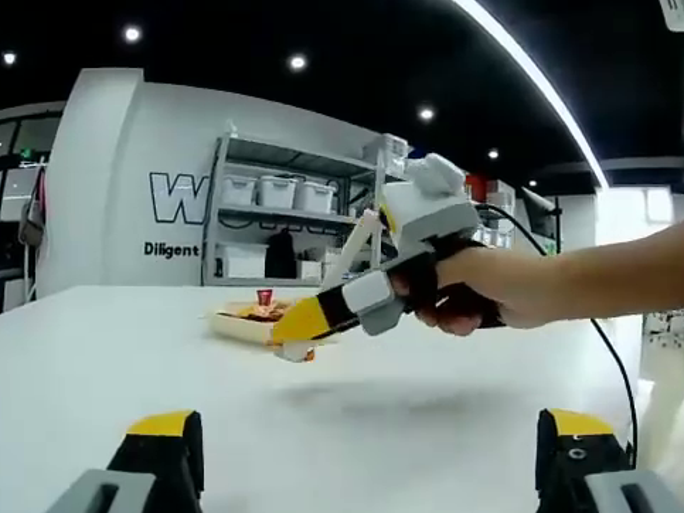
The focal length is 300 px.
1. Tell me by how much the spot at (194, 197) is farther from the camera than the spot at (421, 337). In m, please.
Approximately 2.06 metres.
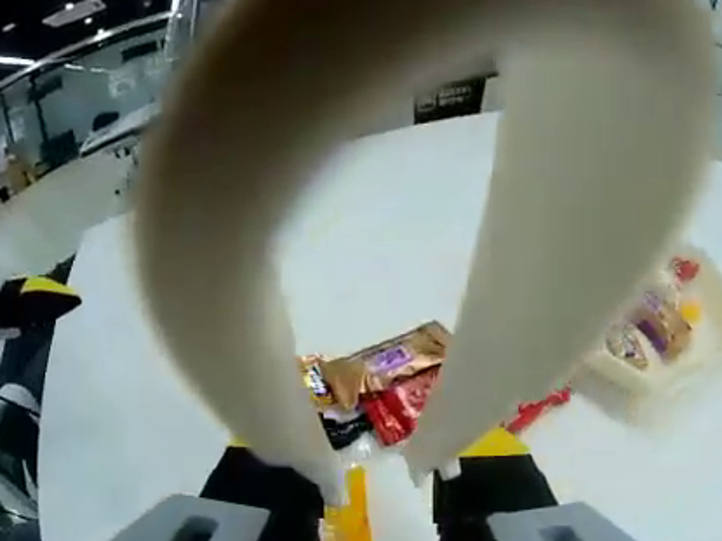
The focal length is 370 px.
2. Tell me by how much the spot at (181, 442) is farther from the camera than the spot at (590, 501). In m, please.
Approximately 0.06 metres.
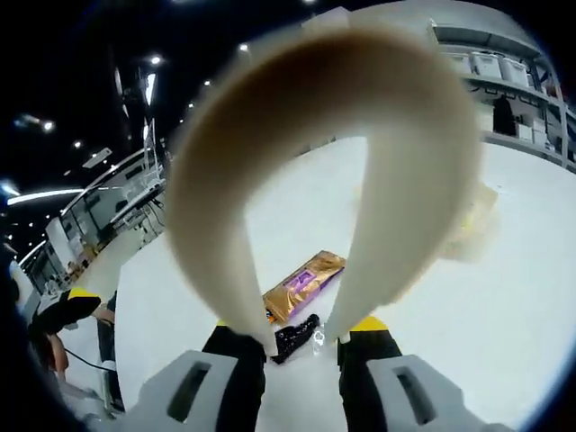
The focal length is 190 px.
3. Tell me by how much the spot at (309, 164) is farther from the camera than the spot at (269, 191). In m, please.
Approximately 0.15 metres.
